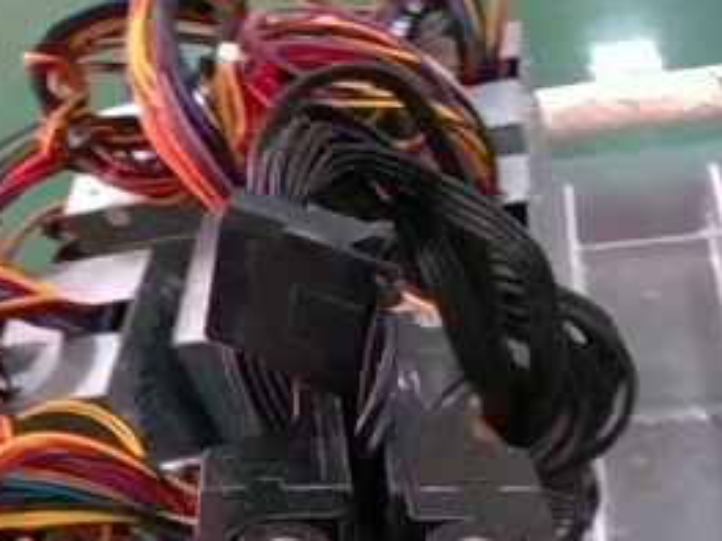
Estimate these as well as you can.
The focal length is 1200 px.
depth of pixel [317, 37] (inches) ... 17
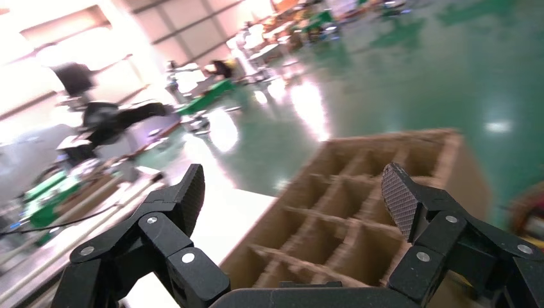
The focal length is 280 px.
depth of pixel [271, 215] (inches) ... 19
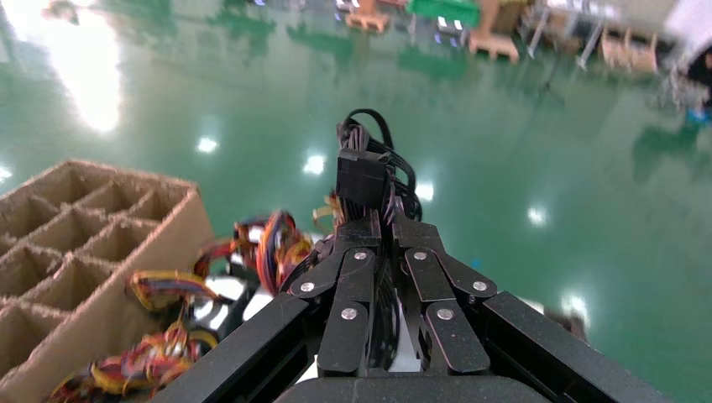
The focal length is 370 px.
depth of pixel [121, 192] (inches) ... 27
